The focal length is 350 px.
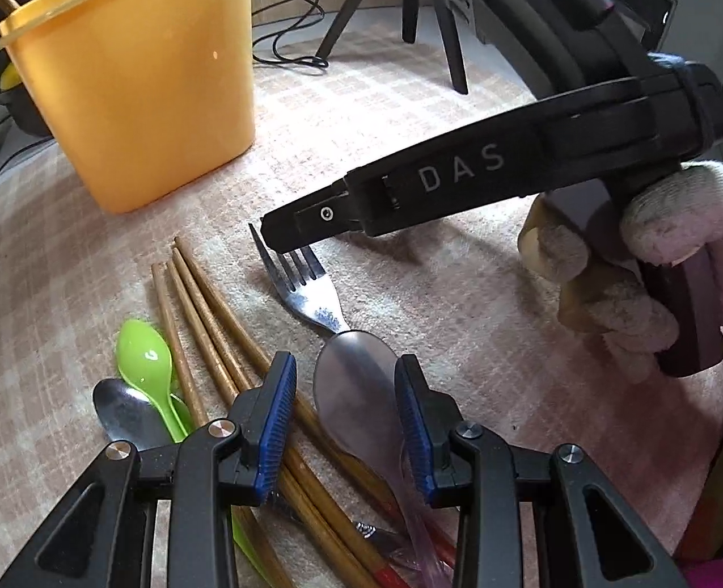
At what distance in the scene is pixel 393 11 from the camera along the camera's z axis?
0.413 meters

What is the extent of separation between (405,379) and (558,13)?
0.110 meters

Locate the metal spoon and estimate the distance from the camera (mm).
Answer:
(356, 393), 119 mm

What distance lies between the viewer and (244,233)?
0.164 metres

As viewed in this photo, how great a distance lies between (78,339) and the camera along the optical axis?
0.413ft

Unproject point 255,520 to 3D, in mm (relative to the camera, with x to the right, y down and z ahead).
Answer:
(-36, 80, 100)

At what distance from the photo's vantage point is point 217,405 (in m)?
0.121

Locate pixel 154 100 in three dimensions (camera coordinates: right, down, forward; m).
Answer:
(-0.093, -0.086, 0.119)

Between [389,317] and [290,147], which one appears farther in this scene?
[290,147]

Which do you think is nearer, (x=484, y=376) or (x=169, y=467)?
(x=169, y=467)

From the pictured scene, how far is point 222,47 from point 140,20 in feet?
0.154

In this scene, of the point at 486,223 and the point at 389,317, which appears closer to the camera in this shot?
the point at 389,317

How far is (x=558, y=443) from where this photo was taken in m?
0.122

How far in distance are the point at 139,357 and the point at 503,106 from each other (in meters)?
0.318

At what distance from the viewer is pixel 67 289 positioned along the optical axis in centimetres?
13.8

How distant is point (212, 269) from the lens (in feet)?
0.501

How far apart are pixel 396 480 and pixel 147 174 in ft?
0.585

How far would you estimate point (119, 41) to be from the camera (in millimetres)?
85
